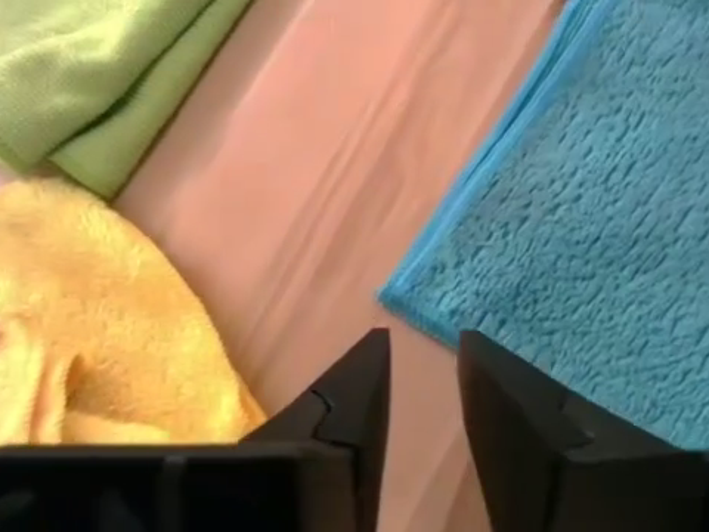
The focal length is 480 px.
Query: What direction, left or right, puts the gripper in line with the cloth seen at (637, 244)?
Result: right
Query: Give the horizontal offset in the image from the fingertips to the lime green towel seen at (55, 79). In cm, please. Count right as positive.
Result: -13.2
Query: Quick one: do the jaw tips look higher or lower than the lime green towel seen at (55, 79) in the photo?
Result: lower
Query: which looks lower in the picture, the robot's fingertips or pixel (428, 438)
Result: pixel (428, 438)
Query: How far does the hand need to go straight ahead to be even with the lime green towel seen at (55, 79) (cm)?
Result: 8.8
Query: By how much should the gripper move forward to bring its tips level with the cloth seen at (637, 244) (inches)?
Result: 2.2
